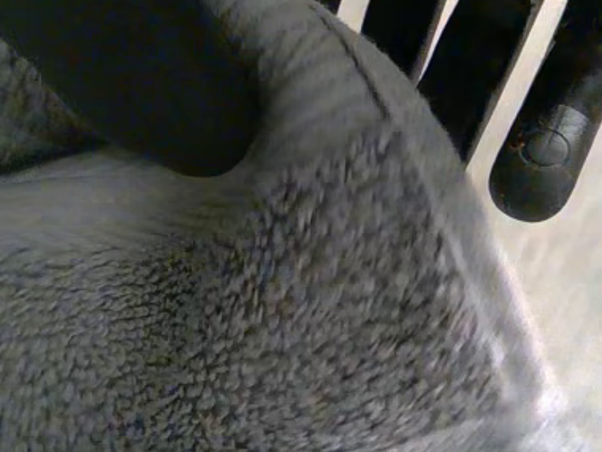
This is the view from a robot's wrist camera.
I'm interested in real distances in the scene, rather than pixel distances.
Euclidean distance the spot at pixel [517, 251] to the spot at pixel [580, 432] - 19.0 cm.
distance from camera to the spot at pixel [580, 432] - 60.4 cm.
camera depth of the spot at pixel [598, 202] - 63.2 cm.
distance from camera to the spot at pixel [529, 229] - 66.0 cm.
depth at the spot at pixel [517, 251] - 66.1 cm.
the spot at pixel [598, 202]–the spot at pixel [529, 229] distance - 7.5 cm.
